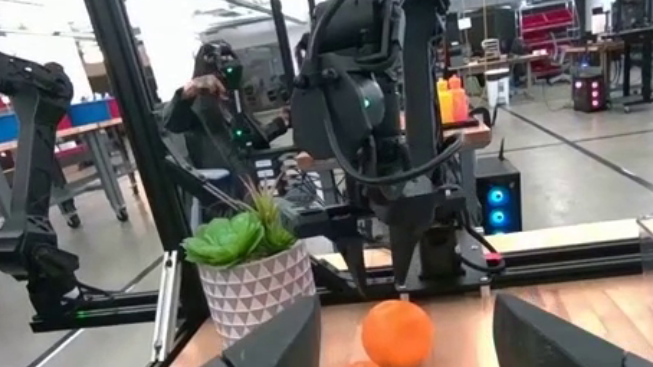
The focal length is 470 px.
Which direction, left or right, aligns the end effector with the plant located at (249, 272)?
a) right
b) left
b
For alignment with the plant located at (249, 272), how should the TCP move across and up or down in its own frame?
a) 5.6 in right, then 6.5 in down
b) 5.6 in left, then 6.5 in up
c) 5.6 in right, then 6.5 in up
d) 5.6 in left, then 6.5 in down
d
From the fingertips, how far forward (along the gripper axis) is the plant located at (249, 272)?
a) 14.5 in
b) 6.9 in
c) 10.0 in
a
